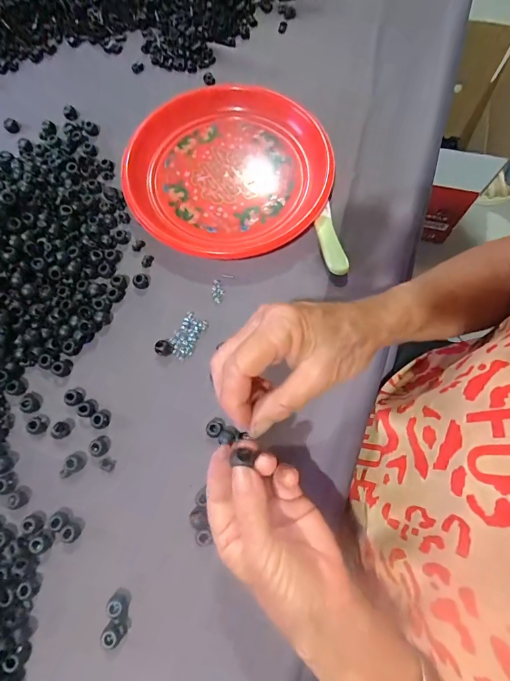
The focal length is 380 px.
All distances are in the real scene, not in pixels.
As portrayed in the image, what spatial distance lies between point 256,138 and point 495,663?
1.629 feet

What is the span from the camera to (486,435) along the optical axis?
22.1 centimetres

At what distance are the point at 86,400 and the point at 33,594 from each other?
0.520 ft

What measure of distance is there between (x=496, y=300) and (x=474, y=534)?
18.1 cm

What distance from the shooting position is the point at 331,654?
226 millimetres

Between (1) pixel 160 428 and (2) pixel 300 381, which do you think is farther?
(1) pixel 160 428

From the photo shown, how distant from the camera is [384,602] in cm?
27.5

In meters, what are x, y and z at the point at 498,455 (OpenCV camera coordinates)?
(0.137, 0.065, 0.213)

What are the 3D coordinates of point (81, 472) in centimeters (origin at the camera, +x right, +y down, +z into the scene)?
(-15.8, 12.0, 34.4)

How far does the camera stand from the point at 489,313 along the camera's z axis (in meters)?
0.307

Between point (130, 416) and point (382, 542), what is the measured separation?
0.245 metres

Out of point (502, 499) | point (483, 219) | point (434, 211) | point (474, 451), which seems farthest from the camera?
point (483, 219)

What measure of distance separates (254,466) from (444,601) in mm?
128

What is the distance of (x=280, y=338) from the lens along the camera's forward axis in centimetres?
22.3

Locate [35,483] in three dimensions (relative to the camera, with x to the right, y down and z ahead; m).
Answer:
(-0.197, 0.128, 0.340)

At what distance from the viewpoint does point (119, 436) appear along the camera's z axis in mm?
359

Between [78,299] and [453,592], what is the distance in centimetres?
38.2

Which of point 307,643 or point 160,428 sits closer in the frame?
point 307,643

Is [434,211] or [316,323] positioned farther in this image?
[434,211]

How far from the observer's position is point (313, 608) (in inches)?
8.91

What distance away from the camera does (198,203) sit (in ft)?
1.404

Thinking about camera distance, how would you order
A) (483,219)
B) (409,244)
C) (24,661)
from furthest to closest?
1. (483,219)
2. (409,244)
3. (24,661)

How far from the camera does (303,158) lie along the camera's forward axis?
0.440 m
